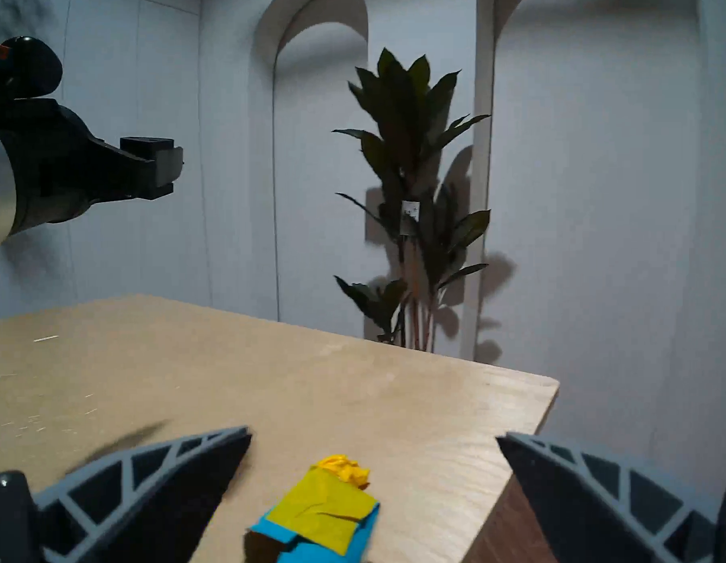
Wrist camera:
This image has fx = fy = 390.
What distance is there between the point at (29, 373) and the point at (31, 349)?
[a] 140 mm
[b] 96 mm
a
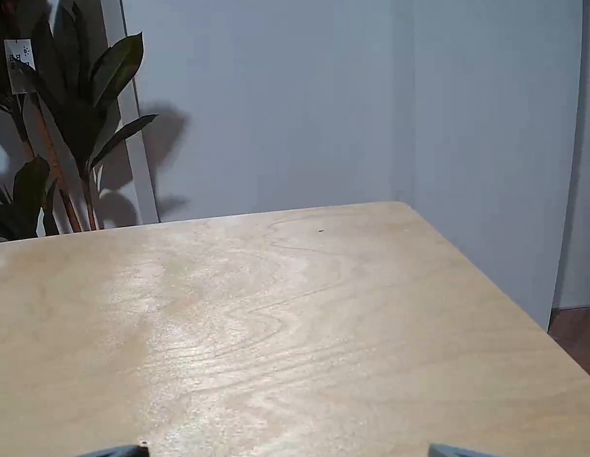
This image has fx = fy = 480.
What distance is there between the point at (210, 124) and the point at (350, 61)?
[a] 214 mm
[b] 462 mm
b
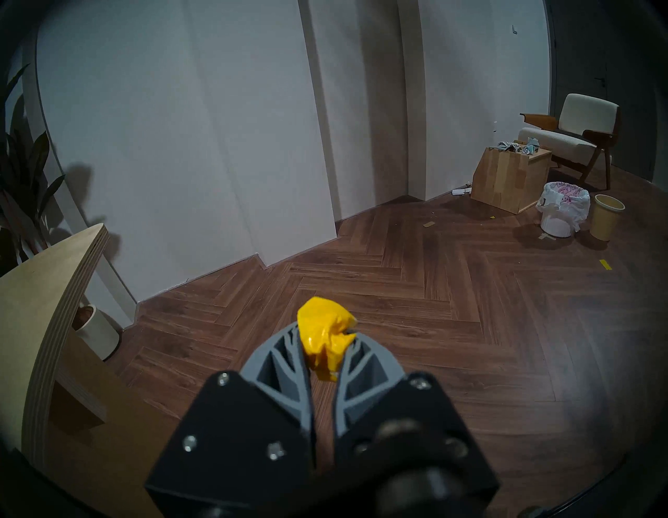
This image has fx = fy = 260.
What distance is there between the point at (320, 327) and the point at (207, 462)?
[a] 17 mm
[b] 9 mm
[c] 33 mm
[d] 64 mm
d
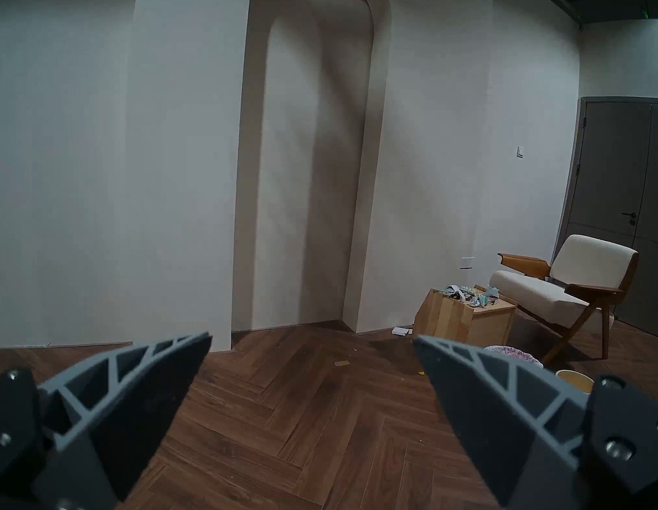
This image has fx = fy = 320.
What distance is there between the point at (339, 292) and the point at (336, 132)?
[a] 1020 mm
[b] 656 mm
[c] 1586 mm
a
